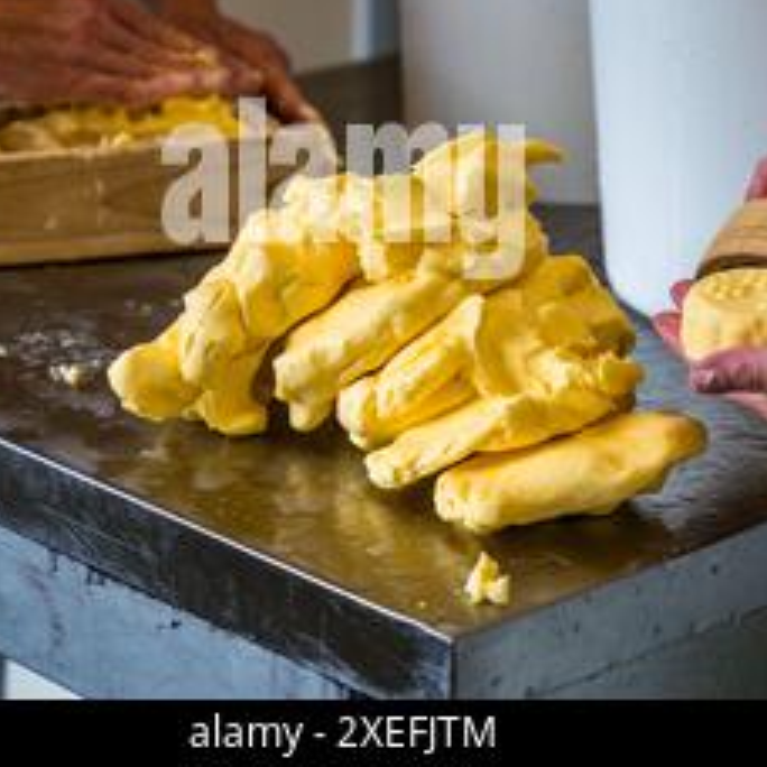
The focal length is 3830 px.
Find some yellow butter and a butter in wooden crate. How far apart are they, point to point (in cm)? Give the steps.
Yellow butter: at (570, 472), depth ≈ 201.2 cm
Butter in wooden crate: at (99, 176), depth ≈ 242.7 cm
Offset across the image ≈ 31.8 cm
Depth offset = 242.7 - 201.2 = 41.5 cm
Straight-line distance = √(offset across the image² + depth offset²) = √(31.8² + 41.5²) = 52.3 cm
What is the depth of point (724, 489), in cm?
209.4
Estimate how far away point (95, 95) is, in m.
2.528
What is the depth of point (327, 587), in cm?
197.1
